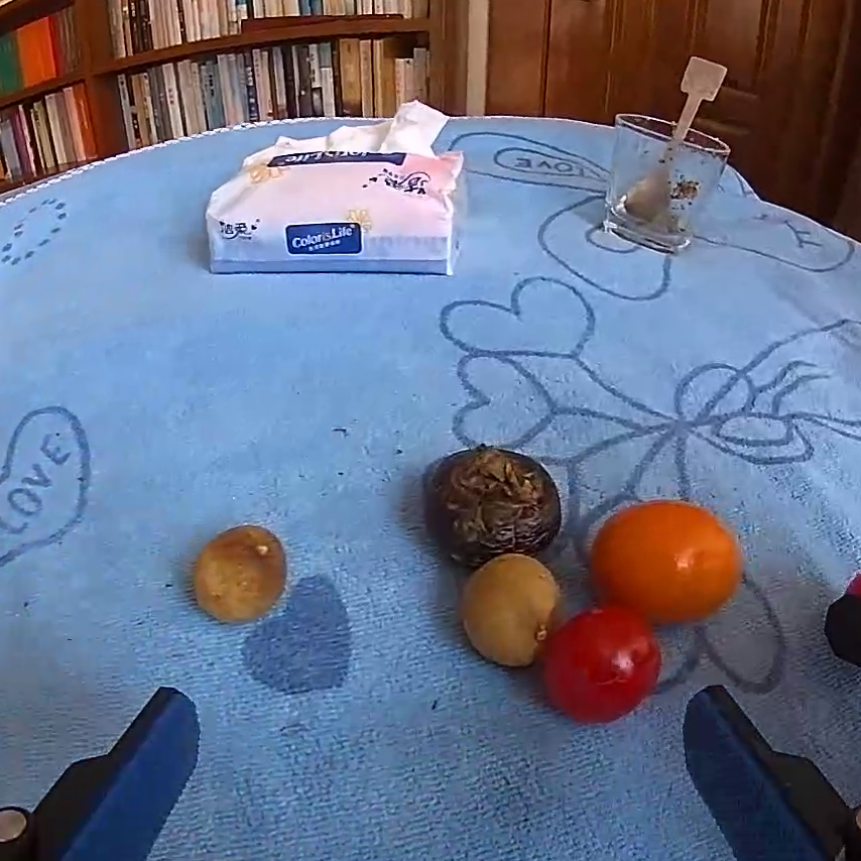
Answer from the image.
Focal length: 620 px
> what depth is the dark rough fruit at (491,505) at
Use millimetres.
170 millimetres
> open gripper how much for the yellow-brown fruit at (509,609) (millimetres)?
25 millimetres
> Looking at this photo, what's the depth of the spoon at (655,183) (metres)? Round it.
0.31 metres
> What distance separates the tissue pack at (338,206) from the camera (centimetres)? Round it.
27 centimetres
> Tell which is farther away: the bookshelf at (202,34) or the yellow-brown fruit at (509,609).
the bookshelf
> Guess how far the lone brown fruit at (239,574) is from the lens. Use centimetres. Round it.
16 centimetres
